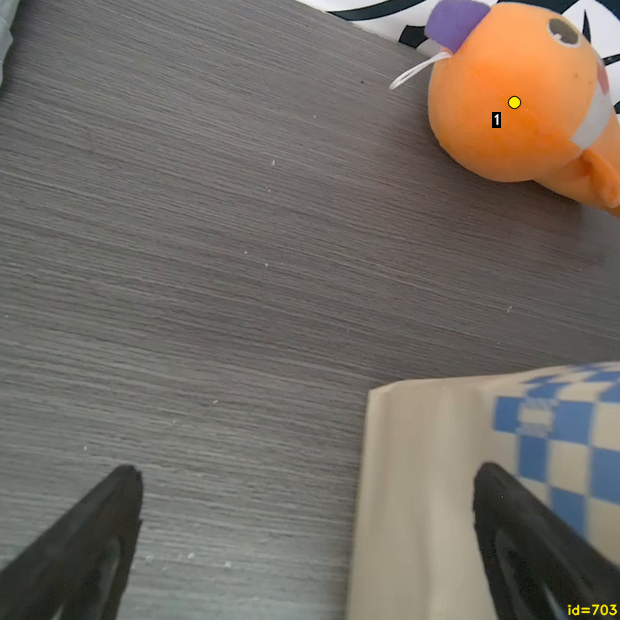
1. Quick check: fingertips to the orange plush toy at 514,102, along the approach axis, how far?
The along-axis distance from the fingertips to the orange plush toy at 514,102 works out to 7.3 in.
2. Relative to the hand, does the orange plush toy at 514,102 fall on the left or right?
Measured against the claw, the orange plush toy at 514,102 lies right.
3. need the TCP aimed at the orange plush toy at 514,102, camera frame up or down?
To face the orange plush toy at 514,102 head-on, the arm should shift in its camera frame up.
